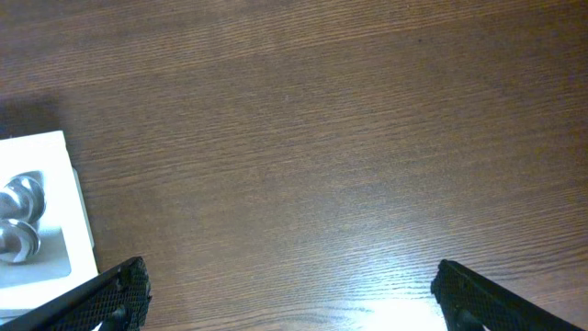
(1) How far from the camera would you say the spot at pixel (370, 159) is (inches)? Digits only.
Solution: 11.7
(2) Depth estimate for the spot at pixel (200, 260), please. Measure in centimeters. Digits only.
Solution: 29.3
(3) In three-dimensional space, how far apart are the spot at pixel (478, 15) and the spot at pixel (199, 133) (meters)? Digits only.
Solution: 0.300
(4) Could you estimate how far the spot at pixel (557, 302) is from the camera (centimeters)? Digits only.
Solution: 31.1
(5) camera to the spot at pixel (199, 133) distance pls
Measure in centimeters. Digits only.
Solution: 28.8
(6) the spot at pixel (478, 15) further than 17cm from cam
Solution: yes
